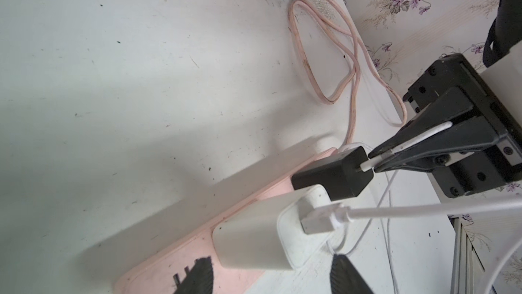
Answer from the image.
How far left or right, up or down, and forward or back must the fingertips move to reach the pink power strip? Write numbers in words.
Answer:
Six centimetres to the left, then three centimetres down, then one centimetre forward.
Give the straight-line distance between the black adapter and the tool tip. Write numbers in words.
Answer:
Ten centimetres.
